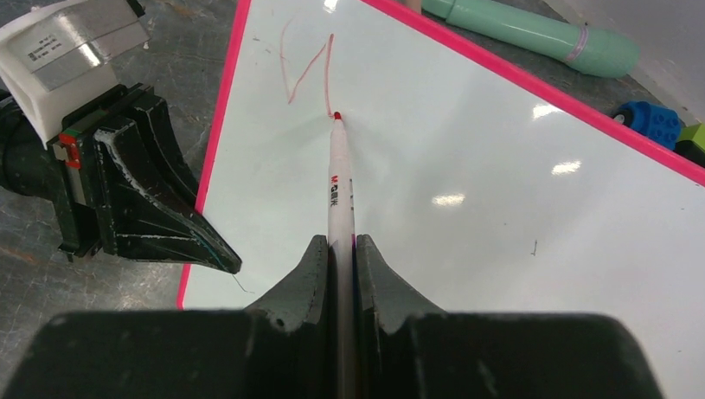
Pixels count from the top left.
I want to know how far the surface at (675, 344) is from the surface at (23, 336).
[1] 24 cm
[2] 48 cm
Answer: 2
Which of these is closer to the viewer: the surface at (473, 17) or the surface at (383, 198)?
[1] the surface at (383, 198)
[2] the surface at (473, 17)
Answer: 1
What distance separates the surface at (490, 67) from the camera?
[1] 31 cm
[2] 62 cm
[3] 16 cm
Answer: 3
Is the camera more than 40 cm away from the surface at (675, 344)?
[1] No
[2] Yes
Answer: 1
how far away is the surface at (23, 336) from the camera in this shot
[1] 9 cm
[2] 17 cm
[3] 31 cm
[4] 58 cm
Answer: 3
